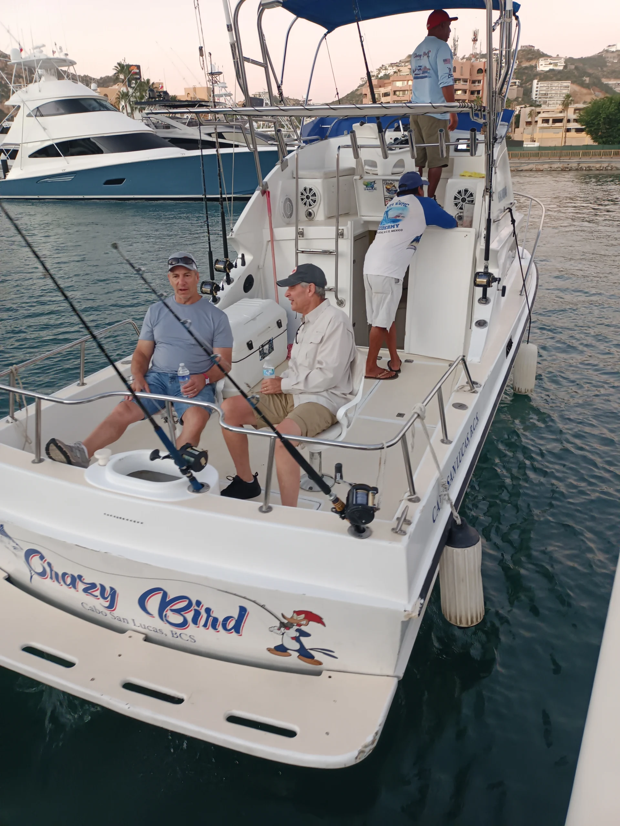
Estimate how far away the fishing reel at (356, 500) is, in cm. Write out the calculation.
Edge pixels: (337, 463), (367, 537)
True size ≈ 29.3 cm
Size in pixels = √((367 − 337)² + (537 − 463)²) = 80 px
Focal length ≈ 600 px
Depth = focal length × true size / size in pixels = 600 × 29.3 / 80 = 219.8 cm
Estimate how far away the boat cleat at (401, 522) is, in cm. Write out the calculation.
Edge pixels: (408, 505), (394, 533)
True size ≈ 11.8 cm
Size in pixels = √((408 − 394)² + (533 − 505)²) = 31 px
Depth = focal length × true size / size in pixels = 600 × 11.8 / 31 = 228.4 cm
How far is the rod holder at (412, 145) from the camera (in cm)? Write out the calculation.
Edge pixels: (409, 128), (414, 159)
True size ≈ 26.0 cm
Size in pixels = √((414 − 409)² + (159 − 128)²) = 31 px
Depth = focal length × true size / size in pixels = 600 × 26.0 / 31 = 503.2 cm
